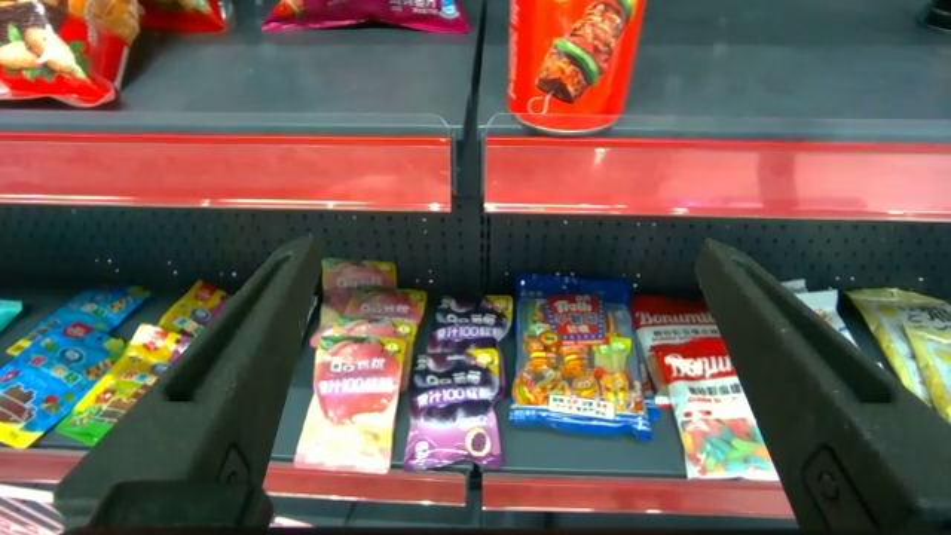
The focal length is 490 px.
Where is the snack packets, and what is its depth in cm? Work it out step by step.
Location: (446, 394)
Opposite edges: (413, 378), (506, 386)
Span in pixels = sqrt((506 - 413)^2 + (386 - 378)^2) = 93 px
True span ≈ 11.8 cm
Depth = focal length * true span / span in pixels = 490 * 11.8 / 93 = 62.2 cm
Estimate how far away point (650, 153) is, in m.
0.245
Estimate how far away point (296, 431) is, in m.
0.574
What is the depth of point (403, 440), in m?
0.559
